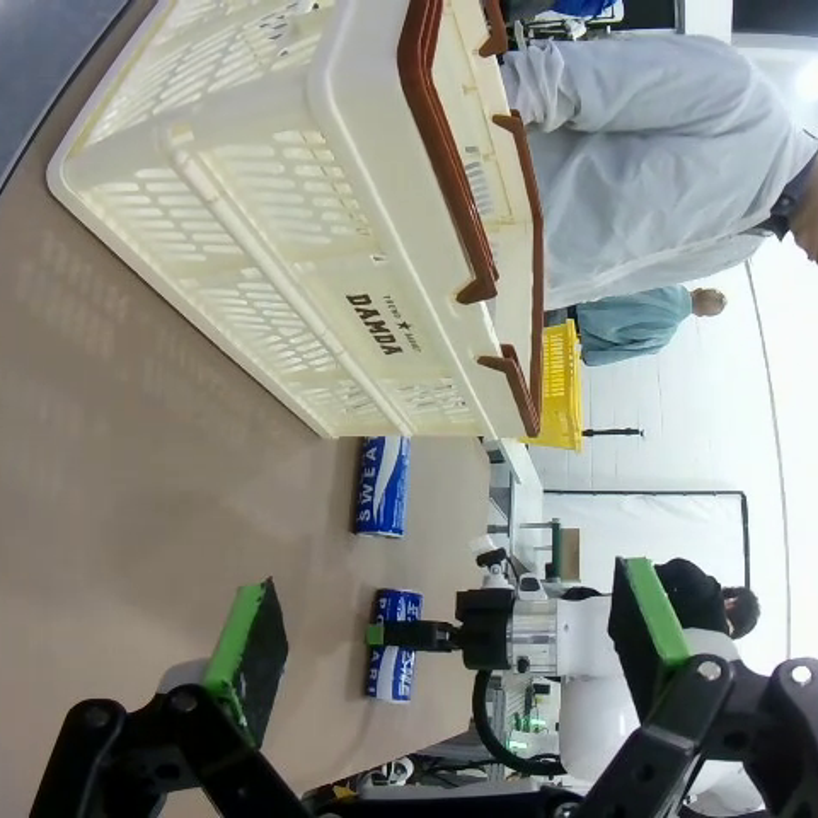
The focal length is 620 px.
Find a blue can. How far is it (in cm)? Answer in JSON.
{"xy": [382, 476], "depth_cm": 65.0}
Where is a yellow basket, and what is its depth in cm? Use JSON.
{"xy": [559, 430], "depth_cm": 157.1}
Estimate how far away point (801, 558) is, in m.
3.783
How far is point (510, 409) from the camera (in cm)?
48.1
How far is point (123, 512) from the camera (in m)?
0.337
